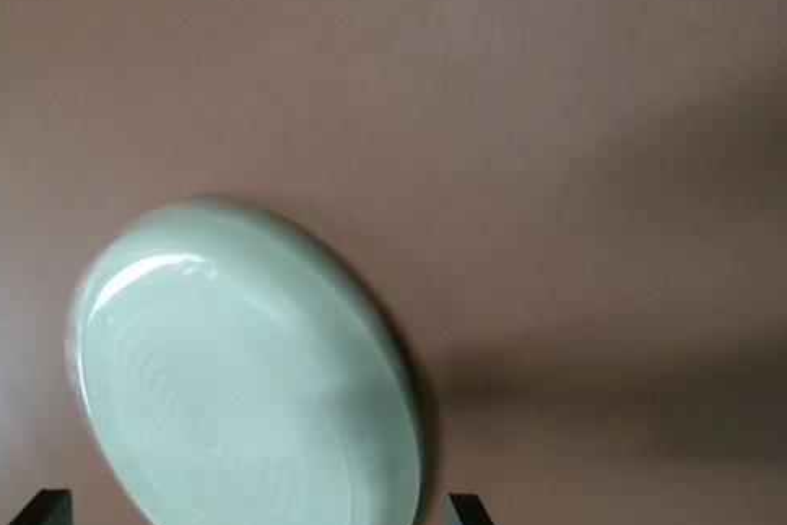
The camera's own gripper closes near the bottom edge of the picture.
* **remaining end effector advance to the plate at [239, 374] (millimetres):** 82
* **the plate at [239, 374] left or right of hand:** left
